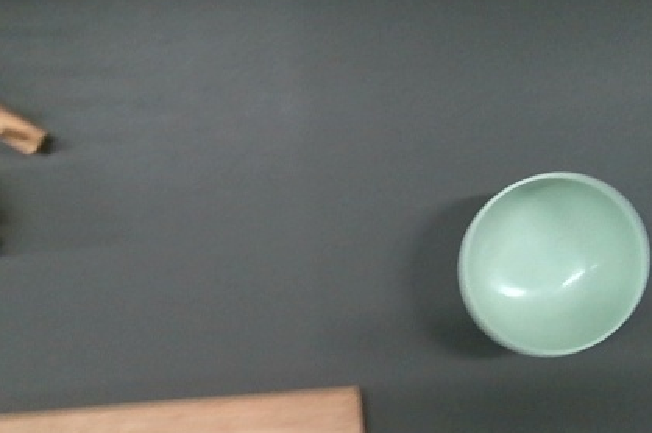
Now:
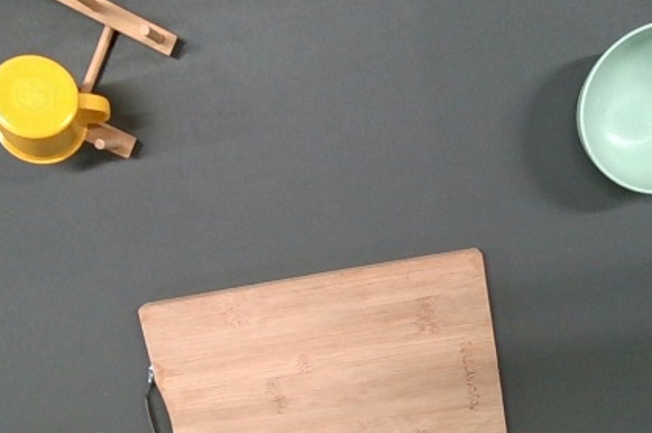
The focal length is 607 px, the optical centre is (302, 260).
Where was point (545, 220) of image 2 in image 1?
[429, 363]
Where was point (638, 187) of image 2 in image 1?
[523, 345]
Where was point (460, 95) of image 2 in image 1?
[346, 223]
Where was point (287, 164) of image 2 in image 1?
[156, 279]
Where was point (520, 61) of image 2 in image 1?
[410, 193]
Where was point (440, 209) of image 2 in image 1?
[318, 342]
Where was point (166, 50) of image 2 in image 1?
[29, 148]
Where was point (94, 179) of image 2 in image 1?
out of view
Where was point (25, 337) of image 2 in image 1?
out of view
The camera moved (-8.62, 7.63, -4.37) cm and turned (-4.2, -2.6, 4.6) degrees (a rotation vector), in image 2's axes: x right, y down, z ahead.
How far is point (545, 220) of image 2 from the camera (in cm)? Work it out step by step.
In image 1: (429, 363)
Lens distortion: small
With the camera's turn undone = (429, 363) rotated by (4.2, 2.6, -4.6) degrees = (463, 307)
Disparity in y = 307 - 220 = 87 px
Pixels from centre = 307 - 260 = 47 px
Depth = (focal length * move down - pixels from centre * move ahead) / disparity = (607 * 7.63 - 47 * (-4.37)) / 87 = (4631.41 - (-205.39)) / 87 = 4836.8 / 87 = 55.6 cm
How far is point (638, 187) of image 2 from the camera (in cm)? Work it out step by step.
In image 1: (523, 345)
Lens distortion: small
With the camera's turn undone = (523, 345) rotated by (4.2, 2.6, -4.6) degrees = (558, 282)
Disparity in y = 282 - 187 = 95 px
Pixels from centre = 282 - 260 = 22 px
Depth = (focal length * move down - pixels from centre * move ahead) / disparity = (607 * 7.63 - 22 * (-4.37)) / 95 = (4631.41 - (-96.14)) / 95 = 4727.55 / 95 = 49.8 cm
